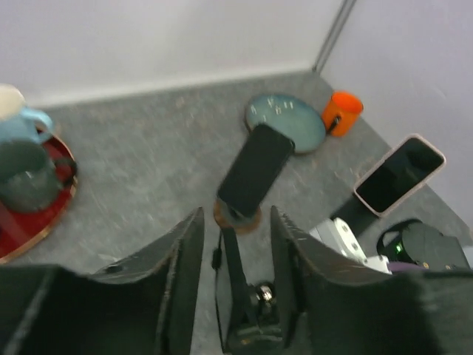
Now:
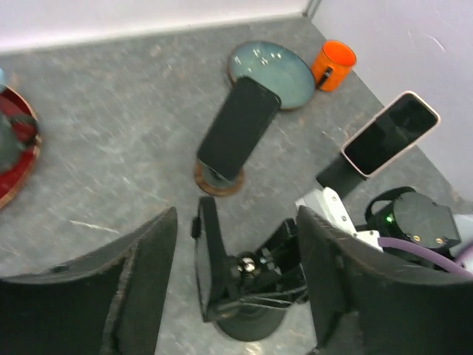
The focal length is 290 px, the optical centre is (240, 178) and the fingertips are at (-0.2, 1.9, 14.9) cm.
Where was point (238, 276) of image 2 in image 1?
[256, 304]
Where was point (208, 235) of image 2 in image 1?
[228, 259]
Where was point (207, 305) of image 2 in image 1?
[227, 333]
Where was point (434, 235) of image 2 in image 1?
[442, 262]
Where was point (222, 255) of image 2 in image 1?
[243, 279]
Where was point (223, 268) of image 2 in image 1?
[243, 290]
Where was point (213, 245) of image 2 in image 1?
[234, 267]
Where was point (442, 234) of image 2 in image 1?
[450, 261]
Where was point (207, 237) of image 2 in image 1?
[228, 262]
